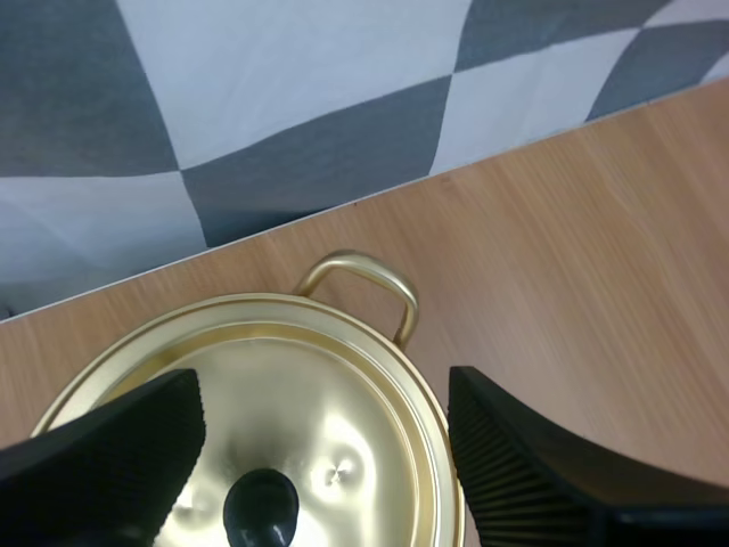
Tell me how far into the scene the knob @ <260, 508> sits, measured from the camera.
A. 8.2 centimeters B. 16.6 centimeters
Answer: B. 16.6 centimeters
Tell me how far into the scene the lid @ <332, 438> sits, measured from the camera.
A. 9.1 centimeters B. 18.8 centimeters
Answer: B. 18.8 centimeters
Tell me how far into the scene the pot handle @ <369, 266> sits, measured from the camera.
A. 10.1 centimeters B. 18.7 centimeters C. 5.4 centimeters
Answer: B. 18.7 centimeters
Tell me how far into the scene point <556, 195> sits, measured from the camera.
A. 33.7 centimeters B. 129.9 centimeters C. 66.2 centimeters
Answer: A. 33.7 centimeters
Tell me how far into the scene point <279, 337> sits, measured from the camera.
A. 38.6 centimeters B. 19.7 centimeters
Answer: B. 19.7 centimeters
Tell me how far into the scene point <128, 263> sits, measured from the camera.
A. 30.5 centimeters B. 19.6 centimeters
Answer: A. 30.5 centimeters
